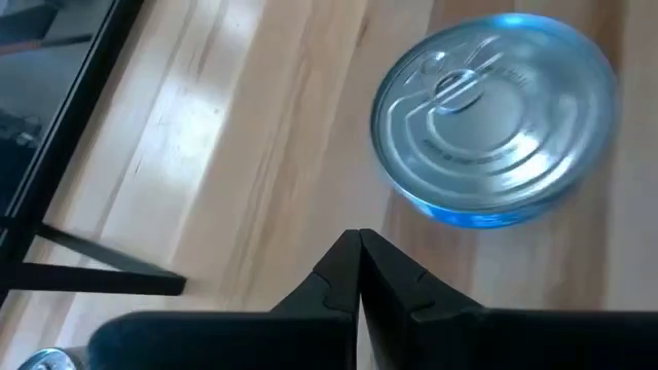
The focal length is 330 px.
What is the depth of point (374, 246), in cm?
9.1
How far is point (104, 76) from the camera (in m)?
0.33
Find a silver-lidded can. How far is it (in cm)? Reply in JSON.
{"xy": [495, 117], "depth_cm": 12.5}
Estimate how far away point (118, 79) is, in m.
0.32
